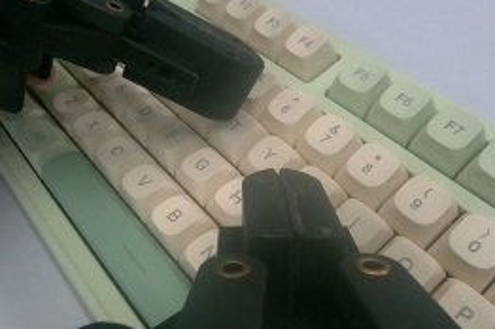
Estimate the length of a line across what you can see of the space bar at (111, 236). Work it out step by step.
Real size ≈ 1.7 cm
Edge pixels: (94, 250), (136, 218)
Size in the image = sqrt((136 - 94)^2 + (250 - 218)^2) = 53 px
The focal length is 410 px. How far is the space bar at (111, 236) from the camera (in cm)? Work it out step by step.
Distance from the camera = focal length * real size / size in the image = 410 * 1.7 / 53 = 13.2 cm
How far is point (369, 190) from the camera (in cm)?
12.8
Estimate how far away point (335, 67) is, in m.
0.17
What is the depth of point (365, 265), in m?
0.07
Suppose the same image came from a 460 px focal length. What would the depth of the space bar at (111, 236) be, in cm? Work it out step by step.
Distance from the camera = focal length * real size / size in the image = 460 * 1.7 / 53 = 14.8 cm
